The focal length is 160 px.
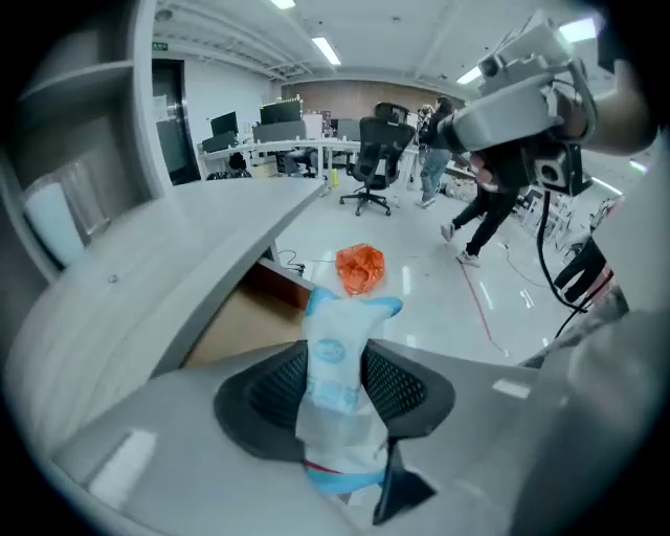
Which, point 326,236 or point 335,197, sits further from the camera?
point 335,197

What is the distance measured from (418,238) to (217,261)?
1.715 meters

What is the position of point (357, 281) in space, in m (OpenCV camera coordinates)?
(0.151, 0.106, 1.022)

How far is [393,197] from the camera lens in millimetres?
2388

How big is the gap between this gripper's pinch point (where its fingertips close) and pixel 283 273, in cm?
11.6

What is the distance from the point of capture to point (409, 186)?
2.958 meters

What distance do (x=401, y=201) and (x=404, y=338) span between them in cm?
215.6

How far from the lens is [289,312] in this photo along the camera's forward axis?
8.36 inches

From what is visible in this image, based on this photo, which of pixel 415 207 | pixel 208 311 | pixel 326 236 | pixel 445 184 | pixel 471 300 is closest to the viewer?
pixel 208 311

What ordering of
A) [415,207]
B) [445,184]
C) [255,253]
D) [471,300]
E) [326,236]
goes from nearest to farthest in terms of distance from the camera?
[255,253] < [471,300] < [326,236] < [415,207] < [445,184]

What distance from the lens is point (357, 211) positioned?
1.757 metres

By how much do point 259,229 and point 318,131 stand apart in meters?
2.310

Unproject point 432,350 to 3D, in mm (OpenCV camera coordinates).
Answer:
(524, 456, 703)

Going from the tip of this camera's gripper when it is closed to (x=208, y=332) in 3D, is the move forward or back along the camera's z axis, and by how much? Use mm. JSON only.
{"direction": "forward", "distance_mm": 42}

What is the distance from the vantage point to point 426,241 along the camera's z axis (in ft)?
4.820

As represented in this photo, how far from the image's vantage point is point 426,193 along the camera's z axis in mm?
2114

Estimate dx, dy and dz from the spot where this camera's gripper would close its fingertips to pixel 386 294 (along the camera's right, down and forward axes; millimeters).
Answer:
(327, 138, 862)

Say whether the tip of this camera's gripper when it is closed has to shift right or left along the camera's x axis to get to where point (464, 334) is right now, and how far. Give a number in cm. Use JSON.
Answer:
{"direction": "right", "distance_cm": 77.8}

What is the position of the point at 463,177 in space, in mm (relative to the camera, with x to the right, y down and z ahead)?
(3415, -2323, 3184)

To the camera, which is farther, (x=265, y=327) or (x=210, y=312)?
(x=265, y=327)

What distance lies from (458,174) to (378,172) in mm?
3560

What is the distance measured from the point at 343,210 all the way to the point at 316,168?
4.112 feet

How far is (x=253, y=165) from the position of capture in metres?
2.133

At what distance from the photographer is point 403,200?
2311 mm

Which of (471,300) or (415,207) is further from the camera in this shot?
(415,207)

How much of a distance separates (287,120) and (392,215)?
185.6 centimetres

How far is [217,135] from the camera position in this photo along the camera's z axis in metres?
1.782
